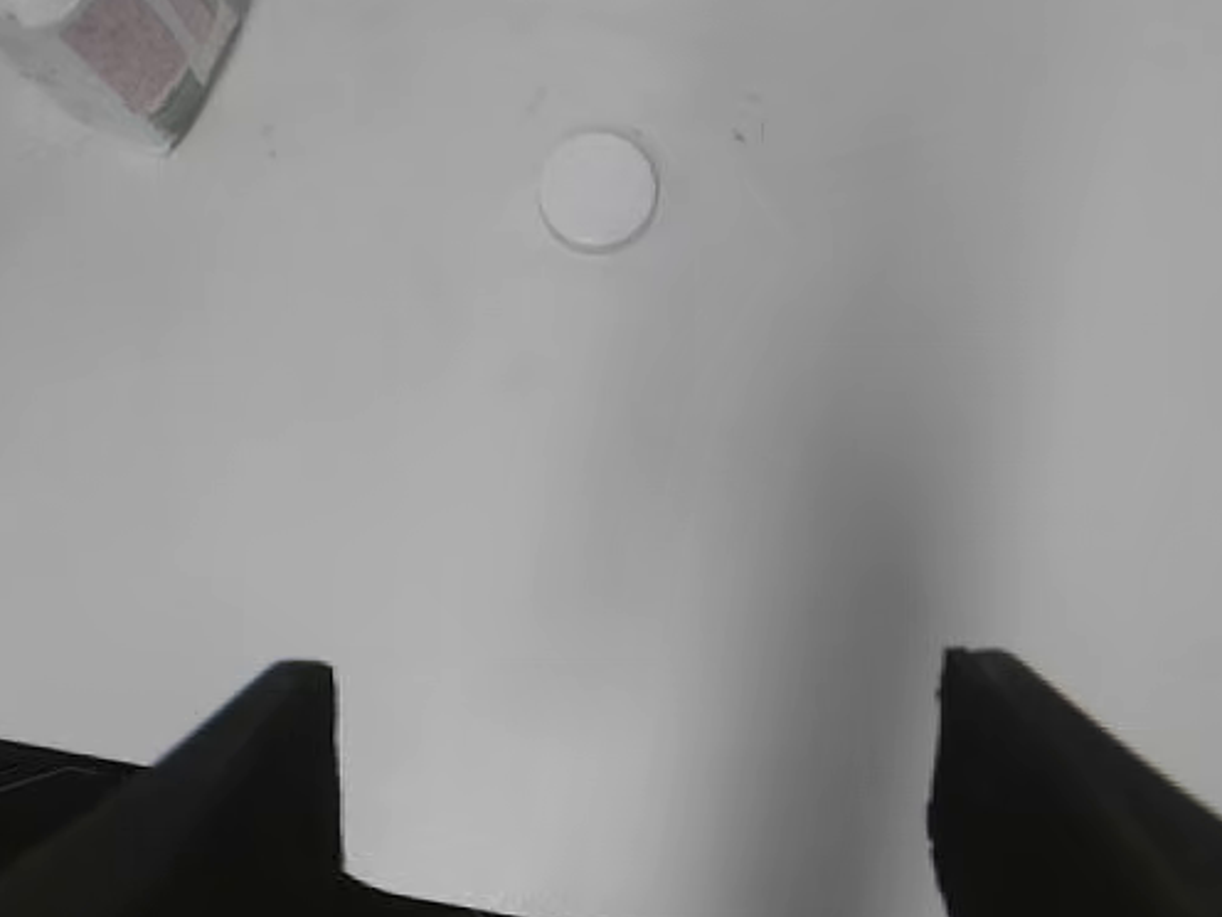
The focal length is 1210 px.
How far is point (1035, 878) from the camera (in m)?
0.096
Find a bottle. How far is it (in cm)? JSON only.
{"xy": [107, 33], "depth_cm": 33.4}
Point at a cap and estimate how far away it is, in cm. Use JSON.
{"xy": [597, 193], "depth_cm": 40.3}
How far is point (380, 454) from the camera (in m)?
0.394
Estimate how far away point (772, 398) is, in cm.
39.8
